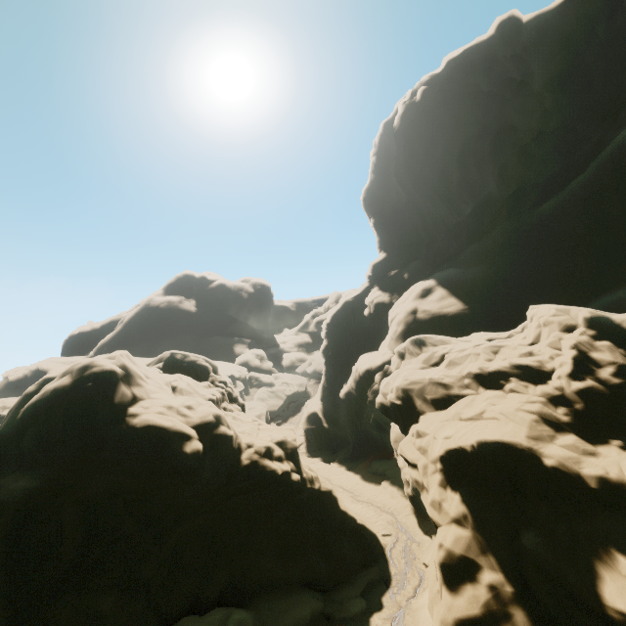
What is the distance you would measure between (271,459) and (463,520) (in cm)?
769

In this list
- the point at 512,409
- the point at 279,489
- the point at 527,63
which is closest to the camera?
the point at 512,409

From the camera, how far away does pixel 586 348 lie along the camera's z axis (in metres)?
12.0

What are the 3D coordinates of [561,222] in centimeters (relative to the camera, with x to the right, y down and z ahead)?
(2130, -774, 2678)

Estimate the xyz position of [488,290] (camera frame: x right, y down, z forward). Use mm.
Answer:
(14725, -1846, 26250)

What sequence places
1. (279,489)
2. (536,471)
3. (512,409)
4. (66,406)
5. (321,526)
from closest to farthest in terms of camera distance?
(66,406) → (536,471) → (512,409) → (279,489) → (321,526)

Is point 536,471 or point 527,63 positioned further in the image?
point 527,63

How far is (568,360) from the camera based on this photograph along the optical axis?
1212 centimetres

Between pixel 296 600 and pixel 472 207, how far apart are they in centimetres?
3981

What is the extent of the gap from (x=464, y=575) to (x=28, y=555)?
12.7 meters

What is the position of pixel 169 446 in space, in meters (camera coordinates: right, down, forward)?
(-4.65, 4.33, 10.15)

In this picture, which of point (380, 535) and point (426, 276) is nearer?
point (380, 535)

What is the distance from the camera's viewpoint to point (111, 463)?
9961 mm

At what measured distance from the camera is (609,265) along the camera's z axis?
22.5 metres

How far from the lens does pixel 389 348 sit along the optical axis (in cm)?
3070

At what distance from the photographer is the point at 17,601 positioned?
8.47 metres

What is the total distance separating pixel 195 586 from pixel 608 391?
17122 mm

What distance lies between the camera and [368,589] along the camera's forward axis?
14547 millimetres

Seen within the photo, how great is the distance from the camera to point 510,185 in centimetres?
3341

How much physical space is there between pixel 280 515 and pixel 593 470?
12.1 m

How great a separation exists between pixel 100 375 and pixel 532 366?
16.5m

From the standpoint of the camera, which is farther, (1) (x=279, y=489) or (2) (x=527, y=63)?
(2) (x=527, y=63)

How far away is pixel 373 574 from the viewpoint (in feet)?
49.5
